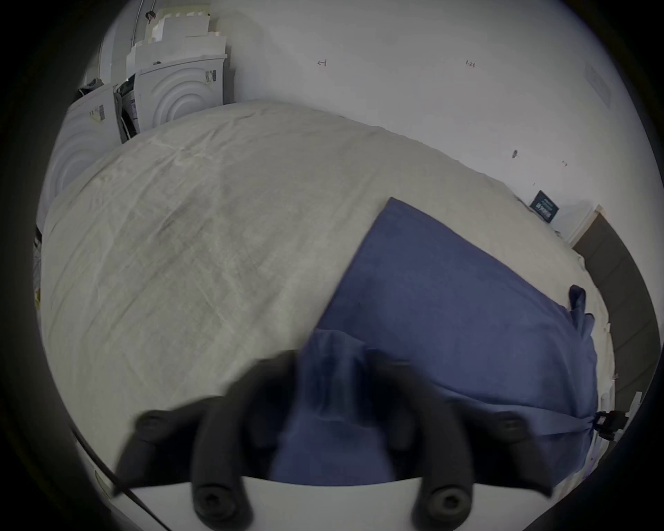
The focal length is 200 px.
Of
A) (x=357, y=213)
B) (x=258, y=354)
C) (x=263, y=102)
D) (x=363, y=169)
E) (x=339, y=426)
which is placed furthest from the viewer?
(x=263, y=102)

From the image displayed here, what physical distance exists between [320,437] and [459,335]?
146mm

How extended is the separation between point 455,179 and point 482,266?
1.066 feet

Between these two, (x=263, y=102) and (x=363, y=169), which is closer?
(x=363, y=169)

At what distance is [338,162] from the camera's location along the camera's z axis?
0.308m

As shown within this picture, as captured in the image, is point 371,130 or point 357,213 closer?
point 357,213

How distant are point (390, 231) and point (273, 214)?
0.430ft

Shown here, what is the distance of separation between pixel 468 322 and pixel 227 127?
2.145 feet

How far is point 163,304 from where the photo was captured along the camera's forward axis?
0.122m

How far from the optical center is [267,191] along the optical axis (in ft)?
0.740

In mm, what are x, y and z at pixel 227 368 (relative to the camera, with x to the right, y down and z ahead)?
(-72, 69, 109)

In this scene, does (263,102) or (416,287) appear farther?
(263,102)

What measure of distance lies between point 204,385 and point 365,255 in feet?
0.567

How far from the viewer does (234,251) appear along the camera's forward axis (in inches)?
6.53

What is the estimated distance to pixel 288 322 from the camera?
0.451 ft

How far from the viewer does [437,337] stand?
14.8 centimetres

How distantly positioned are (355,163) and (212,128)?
0.434 m

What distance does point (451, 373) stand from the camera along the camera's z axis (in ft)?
0.428

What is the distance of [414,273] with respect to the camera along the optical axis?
0.599ft

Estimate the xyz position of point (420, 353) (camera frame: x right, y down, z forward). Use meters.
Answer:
(0.071, 0.070, 0.138)

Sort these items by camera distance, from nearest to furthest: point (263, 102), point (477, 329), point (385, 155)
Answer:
point (477, 329)
point (385, 155)
point (263, 102)

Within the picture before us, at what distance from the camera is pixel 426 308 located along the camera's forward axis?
0.161 m

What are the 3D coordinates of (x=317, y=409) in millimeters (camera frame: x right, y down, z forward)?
(-9, 91, 103)
